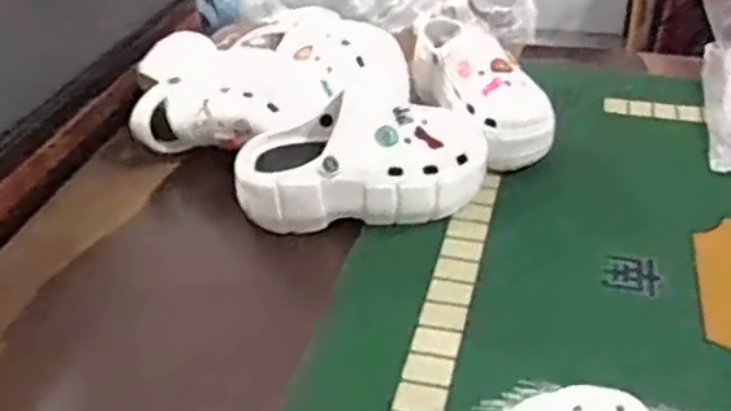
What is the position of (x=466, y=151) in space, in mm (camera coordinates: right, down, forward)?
(104, -56, 790)

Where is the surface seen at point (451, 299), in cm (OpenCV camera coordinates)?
(7.8, 8.3, 69.6)

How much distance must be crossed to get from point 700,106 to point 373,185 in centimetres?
47.6

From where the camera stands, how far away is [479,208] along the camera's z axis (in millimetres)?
808

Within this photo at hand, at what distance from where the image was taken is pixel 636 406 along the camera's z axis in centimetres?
49.5

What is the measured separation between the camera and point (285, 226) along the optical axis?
2.543ft

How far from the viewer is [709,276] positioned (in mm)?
708

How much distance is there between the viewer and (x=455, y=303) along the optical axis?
692 mm

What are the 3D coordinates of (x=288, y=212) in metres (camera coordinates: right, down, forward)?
(-0.072, 0.005, 0.768)

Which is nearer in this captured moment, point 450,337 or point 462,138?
point 450,337

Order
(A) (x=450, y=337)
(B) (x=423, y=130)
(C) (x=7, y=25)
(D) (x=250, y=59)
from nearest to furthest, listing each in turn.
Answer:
(A) (x=450, y=337)
(B) (x=423, y=130)
(D) (x=250, y=59)
(C) (x=7, y=25)

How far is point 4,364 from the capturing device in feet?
2.215

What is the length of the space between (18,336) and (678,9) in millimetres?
1088

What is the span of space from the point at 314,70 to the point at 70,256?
0.309 meters

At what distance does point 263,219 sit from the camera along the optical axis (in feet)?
2.542

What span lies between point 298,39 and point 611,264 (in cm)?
44.1

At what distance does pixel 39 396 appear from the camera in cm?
65.1

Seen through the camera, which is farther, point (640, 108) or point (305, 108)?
point (640, 108)

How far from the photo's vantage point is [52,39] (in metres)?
1.172

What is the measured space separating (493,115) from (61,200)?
45.4 cm

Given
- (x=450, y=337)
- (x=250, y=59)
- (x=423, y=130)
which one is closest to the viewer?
(x=450, y=337)

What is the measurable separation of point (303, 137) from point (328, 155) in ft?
0.191
